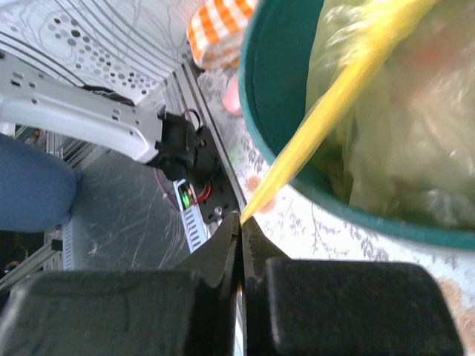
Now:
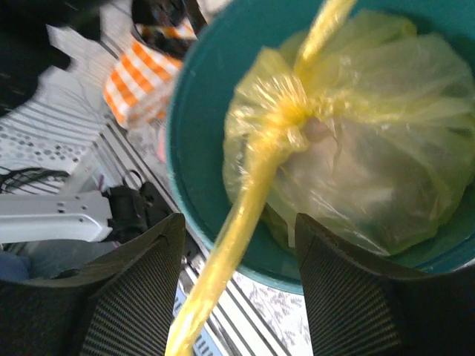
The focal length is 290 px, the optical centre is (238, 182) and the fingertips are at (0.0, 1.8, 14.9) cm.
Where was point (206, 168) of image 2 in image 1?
[283, 86]
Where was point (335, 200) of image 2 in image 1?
[456, 140]
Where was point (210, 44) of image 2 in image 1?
out of view
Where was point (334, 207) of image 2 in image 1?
[454, 149]
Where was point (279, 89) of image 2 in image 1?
out of view
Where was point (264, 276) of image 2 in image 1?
[330, 197]
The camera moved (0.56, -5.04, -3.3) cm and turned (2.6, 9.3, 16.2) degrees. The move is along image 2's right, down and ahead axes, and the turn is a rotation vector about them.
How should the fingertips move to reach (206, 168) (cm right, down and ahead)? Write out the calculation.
Match in image 1: (283, 86)
Lens distortion: small
Without the rotation = (283, 86) rotated by (-2.6, -9.3, -16.2) degrees = (210, 99)
Shift in y = 99 - 168 = -69 px
Pixels from centre = 99 - 182 = -83 px
Depth = (focal length * move down - pixels from centre * move ahead) / shift = (290 * (-5.04) - (-83) * (-3.3)) / (-69) = (-1461.6 - 273.9) / (-69) = -1735.5 / (-69) = 25.2 cm
Right of the camera = (x - centre x) * depth / focal length = (206 - 238) * 25.2 / 290 = -2.8 cm
Down from the camera = (y - centre y) * depth / focal length = (168 - 182) * 25.2 / 290 = -1.2 cm
From the fingertips = (right, down, depth) - fingertips = (-2.8, -1.2, 25.2) - (0.0, 1.8, 14.9) = (-2.8, -3.0, 10.3) cm
Would closing now pinch that exact spot? no
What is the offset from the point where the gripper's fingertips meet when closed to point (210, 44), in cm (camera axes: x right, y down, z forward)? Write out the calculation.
Match in image 1: out of view, so can't triangulate
Estimated depth ≈ 25.2 cm
Right of the camera = (x - centre x) * depth / focal length = (210 - 238) * 25.2 / 290 = -2.4 cm
Down from the camera = (y - centre y) * depth / focal length = (44 - 182) * 25.2 / 290 = -12.0 cm
From the fingertips = (right, down, depth) - fingertips = (-2.4, -12.0, 25.2) - (0.0, 1.8, 14.9) = (-2.4, -13.8, 10.3) cm
Would closing now pinch that exact spot? no
